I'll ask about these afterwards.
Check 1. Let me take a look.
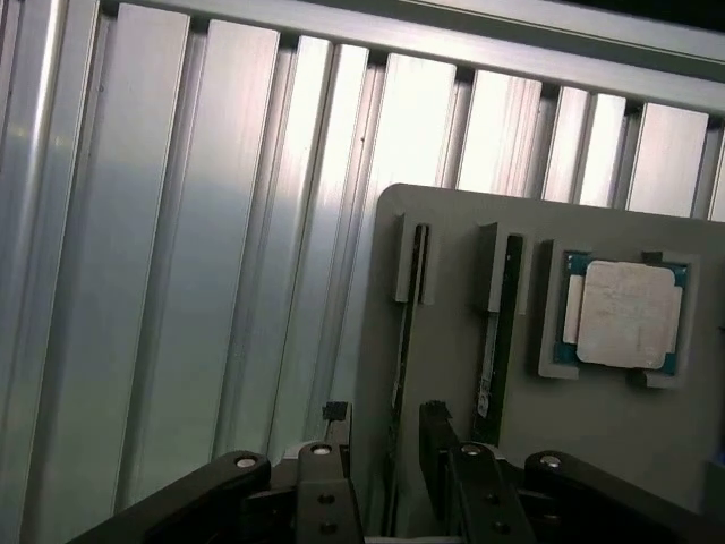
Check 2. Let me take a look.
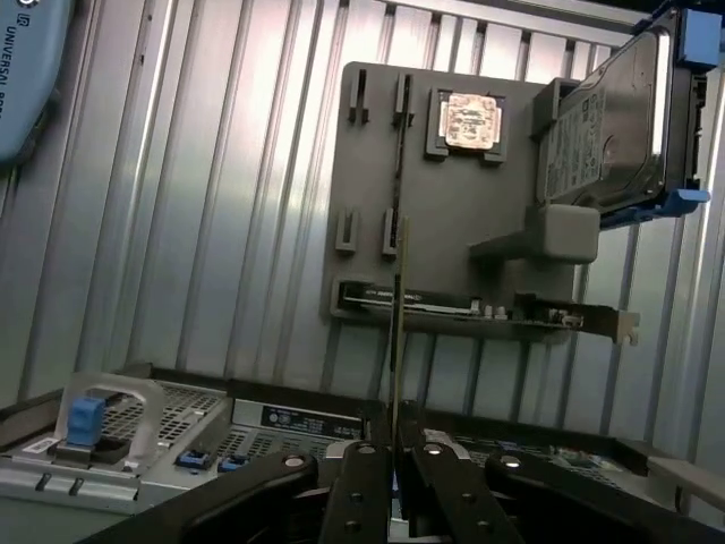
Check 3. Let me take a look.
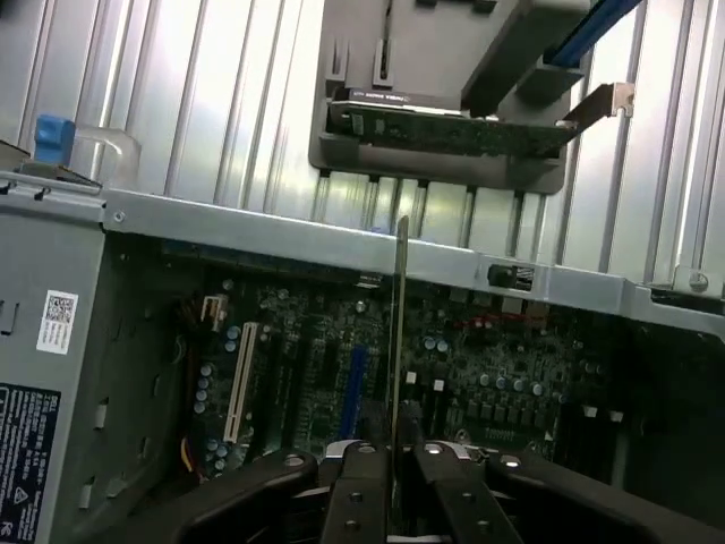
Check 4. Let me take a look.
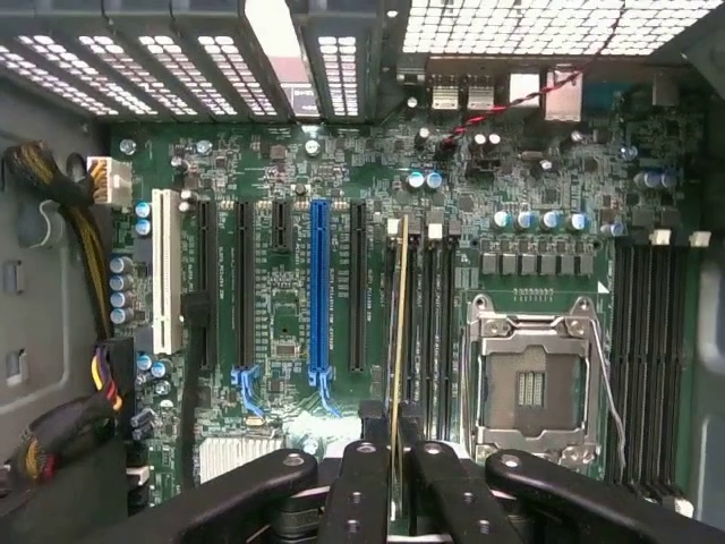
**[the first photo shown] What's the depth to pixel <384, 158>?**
20 centimetres.

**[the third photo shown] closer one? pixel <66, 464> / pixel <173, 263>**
Pixel <66, 464>.

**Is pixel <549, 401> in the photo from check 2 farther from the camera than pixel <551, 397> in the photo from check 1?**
Yep.

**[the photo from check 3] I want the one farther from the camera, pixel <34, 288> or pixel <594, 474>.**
Pixel <594, 474>.

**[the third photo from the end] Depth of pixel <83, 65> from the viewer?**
36 centimetres.

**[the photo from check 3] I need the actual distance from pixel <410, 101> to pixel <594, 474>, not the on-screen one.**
31 centimetres.

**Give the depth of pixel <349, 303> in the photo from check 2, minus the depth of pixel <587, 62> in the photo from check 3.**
-5 centimetres.

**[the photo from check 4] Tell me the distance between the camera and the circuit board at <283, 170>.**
24 centimetres.

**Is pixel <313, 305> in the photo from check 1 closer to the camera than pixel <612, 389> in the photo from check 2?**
Yep.

